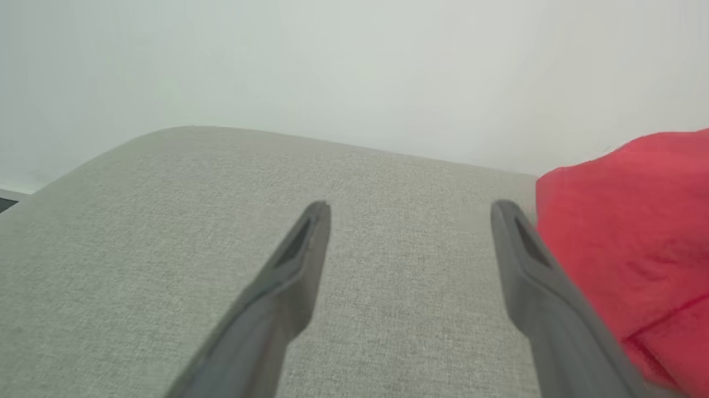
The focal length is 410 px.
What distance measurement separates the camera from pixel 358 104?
0.60 m

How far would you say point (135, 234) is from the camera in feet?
0.98

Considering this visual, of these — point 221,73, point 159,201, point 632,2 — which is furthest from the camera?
point 221,73

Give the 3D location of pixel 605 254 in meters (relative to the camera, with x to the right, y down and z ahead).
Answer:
(0.156, 0.036, 0.235)

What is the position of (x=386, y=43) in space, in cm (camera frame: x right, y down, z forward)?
(4.4, -21.8, 54.7)

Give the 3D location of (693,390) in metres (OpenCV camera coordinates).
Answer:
(0.172, 0.099, 0.186)

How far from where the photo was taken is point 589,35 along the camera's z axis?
49.2cm

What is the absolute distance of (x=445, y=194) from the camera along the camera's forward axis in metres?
0.36

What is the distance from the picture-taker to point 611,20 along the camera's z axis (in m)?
0.48

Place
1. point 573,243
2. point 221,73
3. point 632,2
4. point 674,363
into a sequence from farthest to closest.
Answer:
point 221,73 > point 632,2 > point 573,243 > point 674,363

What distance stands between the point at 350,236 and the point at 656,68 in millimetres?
506

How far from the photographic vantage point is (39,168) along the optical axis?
0.75 metres

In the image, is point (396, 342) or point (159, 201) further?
point (159, 201)

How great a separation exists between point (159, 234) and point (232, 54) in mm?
381

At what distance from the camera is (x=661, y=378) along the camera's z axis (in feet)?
0.67

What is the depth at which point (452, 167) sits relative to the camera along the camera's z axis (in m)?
0.42

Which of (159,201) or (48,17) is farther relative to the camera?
(48,17)

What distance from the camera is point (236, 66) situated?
60.1 centimetres

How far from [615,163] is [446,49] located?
13.59 inches

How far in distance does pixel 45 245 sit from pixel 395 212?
0.804ft

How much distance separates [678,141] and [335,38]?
444 millimetres

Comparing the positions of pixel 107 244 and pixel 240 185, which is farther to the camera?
pixel 240 185

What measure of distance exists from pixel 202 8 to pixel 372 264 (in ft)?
1.60
